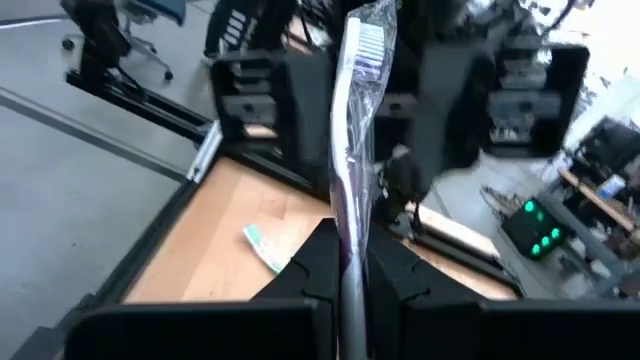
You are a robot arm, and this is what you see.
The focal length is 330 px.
The camera is separated from the wrapped purple toothbrush at [350, 150] by eleven centimetres.
Looking at the spot at [173, 333] and the spot at [184, 53], the one further back is the spot at [184, 53].
Depth-wise, of the spot at [476, 262] and the spot at [194, 117], the nearer is the spot at [194, 117].
Taking depth into account, the wrapped purple toothbrush at [350, 150] and the spot at [205, 293] are thirty-four centimetres apart.
From the camera, the spot at [26, 164] is more distant than the spot at [205, 293] by ninety-nine centimetres.
The distance from the camera to the spot at [293, 249] comes out to fifty centimetres.
